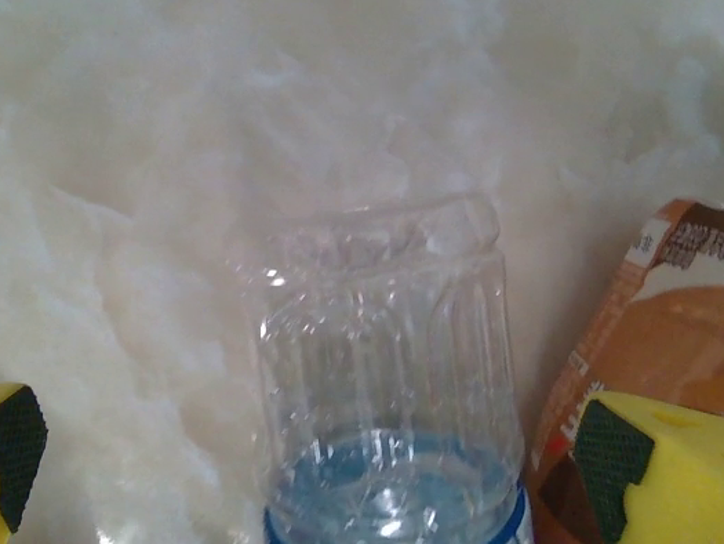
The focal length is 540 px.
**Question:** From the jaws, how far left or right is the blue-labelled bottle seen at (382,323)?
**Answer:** right 2.3 cm

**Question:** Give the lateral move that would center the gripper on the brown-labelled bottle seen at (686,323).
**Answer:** right 9.0 cm

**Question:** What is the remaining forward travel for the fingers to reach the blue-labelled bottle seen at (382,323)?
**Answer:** 6.5 cm

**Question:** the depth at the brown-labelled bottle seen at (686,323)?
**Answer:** 12.8 cm

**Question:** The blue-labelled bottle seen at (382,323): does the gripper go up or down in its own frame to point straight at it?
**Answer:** down

